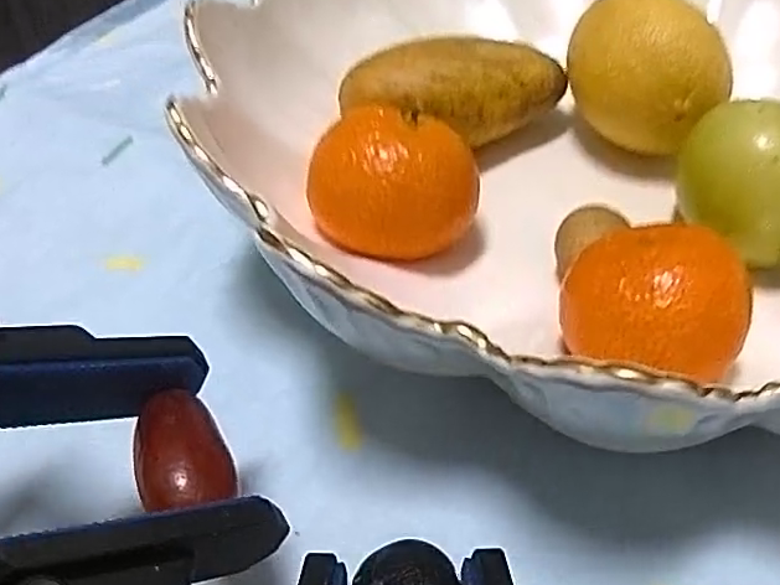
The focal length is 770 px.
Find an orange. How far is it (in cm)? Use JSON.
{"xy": [392, 182], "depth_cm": 19.4}
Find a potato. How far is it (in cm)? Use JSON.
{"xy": [468, 82], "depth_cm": 22.3}
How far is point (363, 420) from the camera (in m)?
0.195
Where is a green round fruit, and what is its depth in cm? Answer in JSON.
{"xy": [758, 177], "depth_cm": 18.4}
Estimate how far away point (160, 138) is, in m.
0.281
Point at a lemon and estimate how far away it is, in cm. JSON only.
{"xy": [647, 60], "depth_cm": 20.8}
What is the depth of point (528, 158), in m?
0.248
